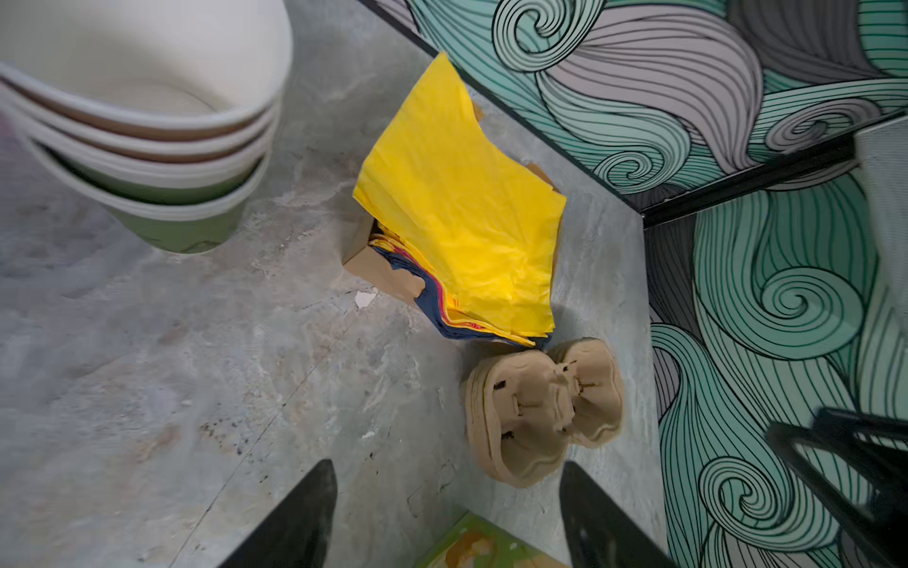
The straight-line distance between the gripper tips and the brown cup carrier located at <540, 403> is 27 centimeters.
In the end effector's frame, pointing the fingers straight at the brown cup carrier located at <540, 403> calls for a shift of 10 centimeters to the right and 17 centimeters down.
